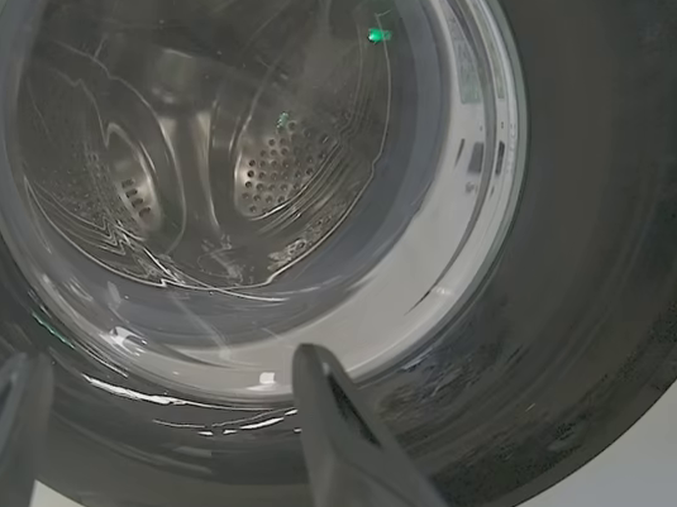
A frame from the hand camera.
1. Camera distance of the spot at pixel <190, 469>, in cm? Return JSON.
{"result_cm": 41.1}
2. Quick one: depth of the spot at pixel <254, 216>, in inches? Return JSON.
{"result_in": 17.6}
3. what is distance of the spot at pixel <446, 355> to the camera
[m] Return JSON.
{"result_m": 0.416}
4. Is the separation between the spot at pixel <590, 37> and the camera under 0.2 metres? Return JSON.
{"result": false}
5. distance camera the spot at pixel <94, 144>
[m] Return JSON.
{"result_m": 0.389}
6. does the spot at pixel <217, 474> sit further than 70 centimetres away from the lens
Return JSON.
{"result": false}
